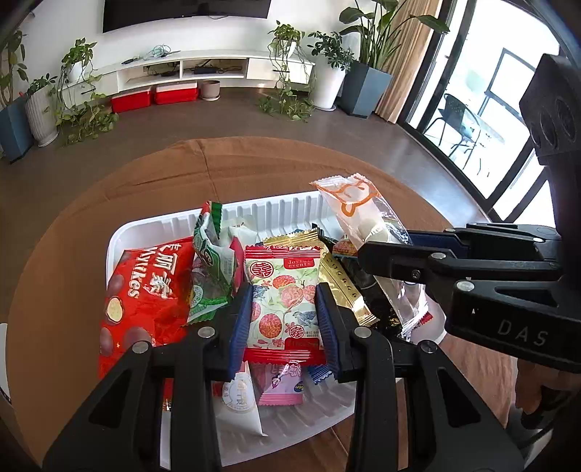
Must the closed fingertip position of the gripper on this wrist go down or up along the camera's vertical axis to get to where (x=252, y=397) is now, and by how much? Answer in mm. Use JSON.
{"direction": "down", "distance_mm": 74}

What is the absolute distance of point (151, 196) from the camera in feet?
0.771

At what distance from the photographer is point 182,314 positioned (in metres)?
0.124

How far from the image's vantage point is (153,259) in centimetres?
14.0

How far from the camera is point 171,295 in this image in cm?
12.5

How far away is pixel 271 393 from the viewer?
0.122 meters

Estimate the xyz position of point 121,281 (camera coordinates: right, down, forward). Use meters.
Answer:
(-0.107, 0.034, 0.116)

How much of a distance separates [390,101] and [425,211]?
2.444 meters

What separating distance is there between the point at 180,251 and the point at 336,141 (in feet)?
5.192

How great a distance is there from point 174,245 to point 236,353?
4.65 inches

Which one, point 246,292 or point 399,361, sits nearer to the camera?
point 399,361

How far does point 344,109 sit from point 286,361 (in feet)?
7.904

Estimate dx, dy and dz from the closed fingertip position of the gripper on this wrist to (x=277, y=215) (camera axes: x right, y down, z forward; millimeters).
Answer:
(-7, -50, 107)

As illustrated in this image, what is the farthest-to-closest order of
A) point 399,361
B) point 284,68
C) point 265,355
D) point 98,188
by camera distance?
point 284,68, point 98,188, point 265,355, point 399,361

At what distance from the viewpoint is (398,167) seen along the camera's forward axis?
154.1cm

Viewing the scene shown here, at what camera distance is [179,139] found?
1183mm

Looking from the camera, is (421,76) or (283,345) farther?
(421,76)

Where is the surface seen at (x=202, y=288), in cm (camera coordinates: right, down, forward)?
(-5.2, 3.8, 13.4)

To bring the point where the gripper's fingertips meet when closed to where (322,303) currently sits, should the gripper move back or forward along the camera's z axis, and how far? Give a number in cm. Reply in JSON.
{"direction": "back", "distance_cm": 3.3}

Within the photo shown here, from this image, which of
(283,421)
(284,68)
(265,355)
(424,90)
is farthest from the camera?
(424,90)

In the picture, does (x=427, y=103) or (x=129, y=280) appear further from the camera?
(x=427, y=103)

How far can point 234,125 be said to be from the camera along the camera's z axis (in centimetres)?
137.5

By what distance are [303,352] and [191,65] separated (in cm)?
206.1

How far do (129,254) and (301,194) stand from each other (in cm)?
18.1

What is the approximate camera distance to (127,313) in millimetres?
101

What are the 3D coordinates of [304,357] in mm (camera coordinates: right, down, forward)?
(10, 61, 94)

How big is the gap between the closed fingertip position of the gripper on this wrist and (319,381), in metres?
0.098
